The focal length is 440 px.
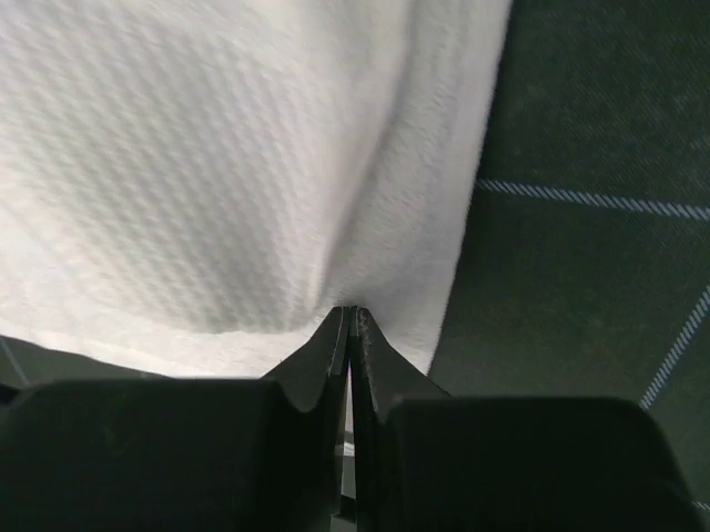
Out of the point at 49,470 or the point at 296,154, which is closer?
the point at 49,470

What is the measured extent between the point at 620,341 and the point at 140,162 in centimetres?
16.1

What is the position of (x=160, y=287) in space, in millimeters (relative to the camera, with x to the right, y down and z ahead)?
(-77, 9, 170)

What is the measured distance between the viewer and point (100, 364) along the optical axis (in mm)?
231

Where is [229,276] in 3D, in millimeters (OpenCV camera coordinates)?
(-47, 4, 160)

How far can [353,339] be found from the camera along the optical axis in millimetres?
113

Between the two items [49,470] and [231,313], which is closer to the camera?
[49,470]

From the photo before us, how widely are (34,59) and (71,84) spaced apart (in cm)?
1.1

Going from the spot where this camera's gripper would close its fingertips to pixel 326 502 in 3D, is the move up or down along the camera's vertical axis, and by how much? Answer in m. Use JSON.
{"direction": "down", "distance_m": 0.024}

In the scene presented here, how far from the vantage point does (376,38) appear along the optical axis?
10.3 centimetres

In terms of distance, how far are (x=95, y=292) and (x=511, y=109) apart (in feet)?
0.576

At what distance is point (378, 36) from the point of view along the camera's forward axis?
0.102 m

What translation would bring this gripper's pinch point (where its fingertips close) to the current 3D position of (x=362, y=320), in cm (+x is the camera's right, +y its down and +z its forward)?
(0.4, -0.2, -2.2)

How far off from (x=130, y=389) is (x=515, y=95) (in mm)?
102

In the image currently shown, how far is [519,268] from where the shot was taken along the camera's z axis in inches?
4.97

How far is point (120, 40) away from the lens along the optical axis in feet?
0.400

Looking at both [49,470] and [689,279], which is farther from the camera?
[689,279]

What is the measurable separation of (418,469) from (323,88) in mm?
103

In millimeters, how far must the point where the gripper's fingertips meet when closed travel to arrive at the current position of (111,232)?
94

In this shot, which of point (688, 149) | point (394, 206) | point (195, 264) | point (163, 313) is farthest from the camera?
point (163, 313)

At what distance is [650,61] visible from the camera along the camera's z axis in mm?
91

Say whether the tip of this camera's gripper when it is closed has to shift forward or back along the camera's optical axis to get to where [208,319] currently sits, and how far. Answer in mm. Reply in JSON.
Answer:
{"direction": "forward", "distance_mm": 28}

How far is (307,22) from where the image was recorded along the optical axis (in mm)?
104

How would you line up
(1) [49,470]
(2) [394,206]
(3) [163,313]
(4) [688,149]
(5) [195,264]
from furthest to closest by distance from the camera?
(3) [163,313], (5) [195,264], (2) [394,206], (4) [688,149], (1) [49,470]

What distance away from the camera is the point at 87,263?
17.3 cm

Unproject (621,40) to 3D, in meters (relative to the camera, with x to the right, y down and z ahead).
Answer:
(0.056, -0.048, 0.091)
